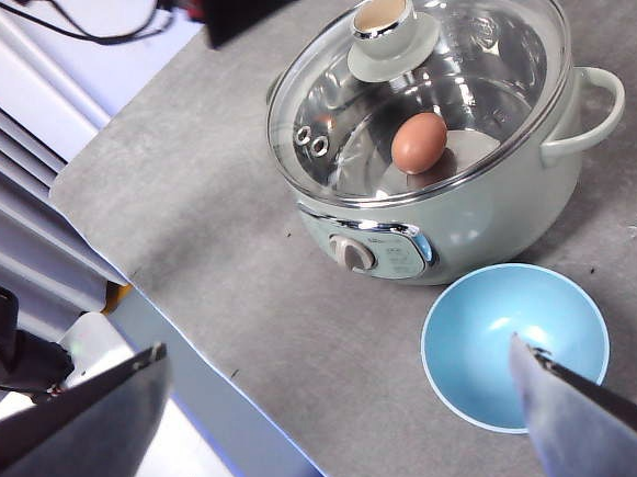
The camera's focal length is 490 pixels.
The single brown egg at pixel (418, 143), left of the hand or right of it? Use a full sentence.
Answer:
Relative to the end effector, the single brown egg at pixel (418, 143) falls on the right.
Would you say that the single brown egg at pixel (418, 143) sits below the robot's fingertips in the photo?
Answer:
No.
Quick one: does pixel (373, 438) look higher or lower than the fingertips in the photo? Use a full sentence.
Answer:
Pixel (373, 438) is lower in the photo.
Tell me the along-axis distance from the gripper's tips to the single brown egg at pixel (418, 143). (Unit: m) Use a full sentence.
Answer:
Along the tool axis, the single brown egg at pixel (418, 143) sits beyond the tool tip by 0.311 m.
